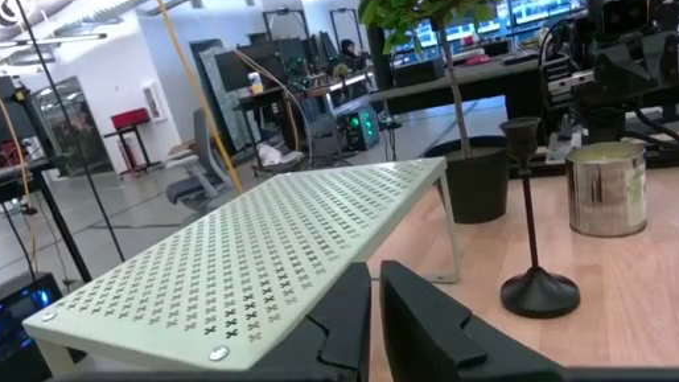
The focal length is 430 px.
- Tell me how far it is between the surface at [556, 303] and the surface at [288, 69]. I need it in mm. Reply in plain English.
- The segment joining the surface at [556, 303] and the surface at [288, 69] has a length of 4789 millimeters.
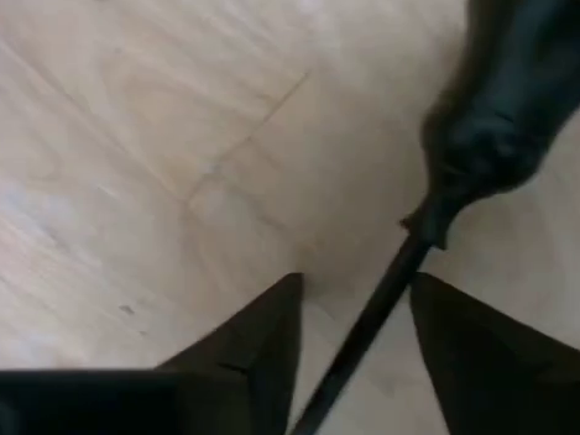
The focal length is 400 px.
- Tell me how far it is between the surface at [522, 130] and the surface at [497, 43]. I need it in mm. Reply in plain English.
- The segment joining the surface at [522, 130] and the surface at [497, 43] has a length of 19 millimeters.
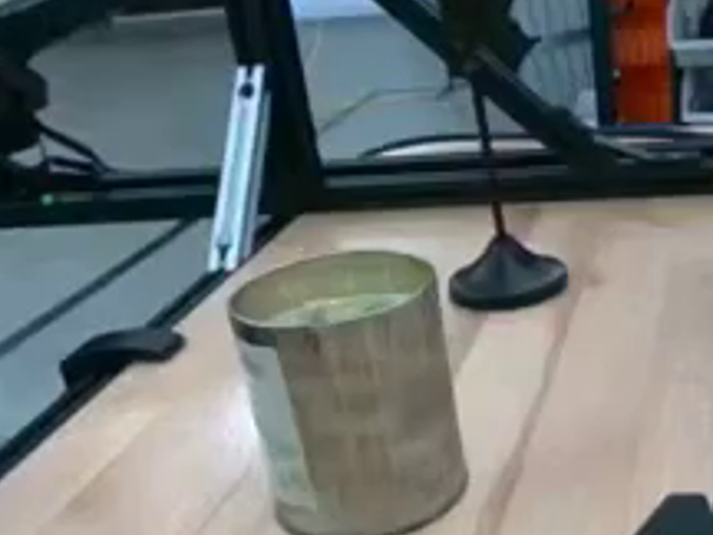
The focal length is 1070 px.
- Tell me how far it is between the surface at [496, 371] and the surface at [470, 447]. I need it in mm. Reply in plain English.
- The segment joining the surface at [496, 371] and the surface at [470, 447] has a length of 71 millimeters.
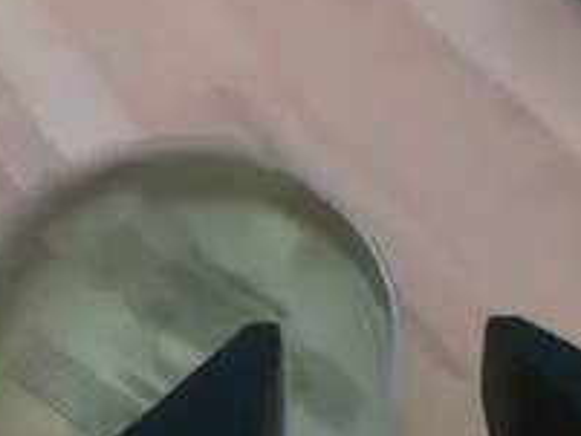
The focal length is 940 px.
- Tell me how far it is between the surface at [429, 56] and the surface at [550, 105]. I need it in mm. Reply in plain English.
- The segment joining the surface at [429, 56] and the surface at [550, 105] has a length of 40 millimeters.
